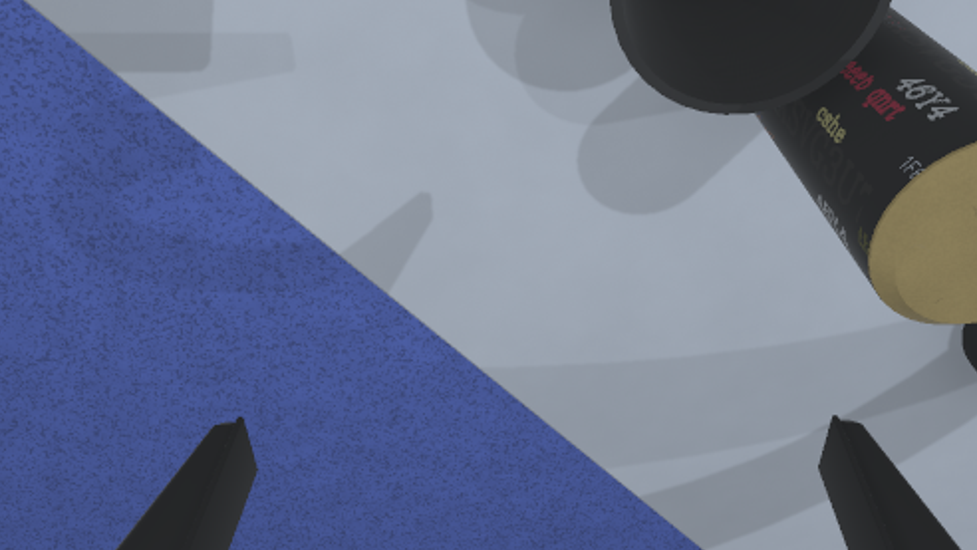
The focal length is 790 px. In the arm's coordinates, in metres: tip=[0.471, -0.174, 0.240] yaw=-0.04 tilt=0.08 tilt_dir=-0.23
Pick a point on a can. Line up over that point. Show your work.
Can: at (938, 181)
Spot straight below the gripper: (495, 19)
Offset right in the picture ≈ 0.089 m
Offset up in the picture ≈ 0.012 m, ignoring height (the point only appears below the landing spot because of the viewpoint)
Picture right, in the arm's axes = (cos(yaw), sin(yaw)) = (cos(-0.04), sin(-0.04)) = (0.999, -0.040)
Picture up, in the arm's axes = (-sin(yaw), cos(yaw)) = (0.040, 0.999)
Move = offset right · picture right + offset up · picture up = 0.089 · (0.999, -0.040) + 0.012 · (0.040, 0.999) = (0.089, 0.008) m
Goal = tip + move = (0.471, -0.174) + (0.089, 0.008) = (0.560, -0.166) m
Length of the move = √(0.089² + 0.008²) = 0.089 m
Already lined up (within 0.02 m)? 0.089 ≥ 0.02, so no
